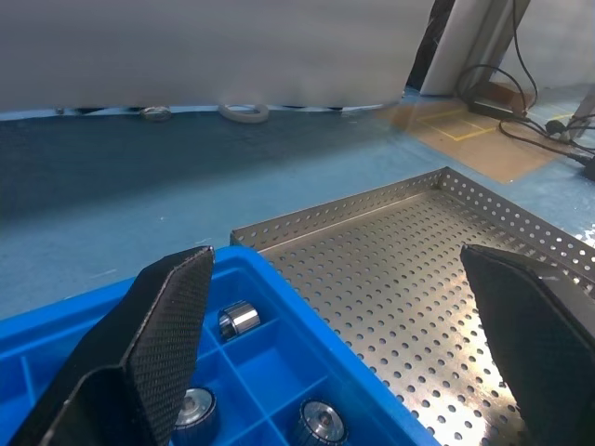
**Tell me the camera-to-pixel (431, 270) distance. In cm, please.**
~41 cm

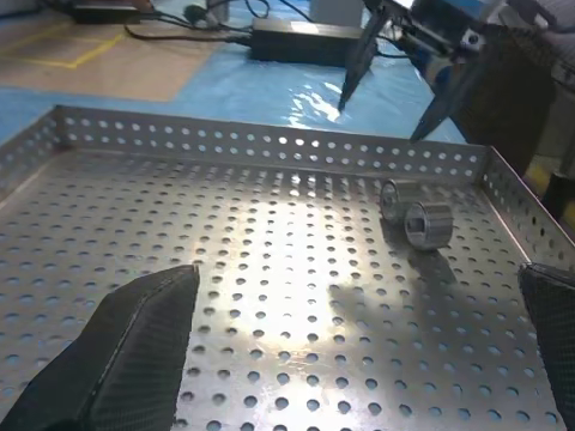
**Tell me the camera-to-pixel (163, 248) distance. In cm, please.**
~31 cm

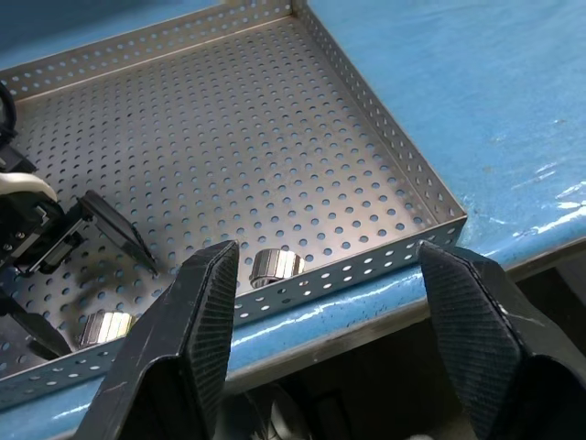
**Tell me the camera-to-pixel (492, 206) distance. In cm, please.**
~26 cm

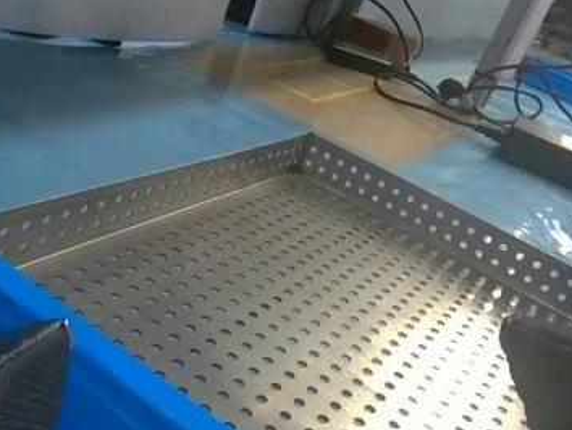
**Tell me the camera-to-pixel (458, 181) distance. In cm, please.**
~76 cm

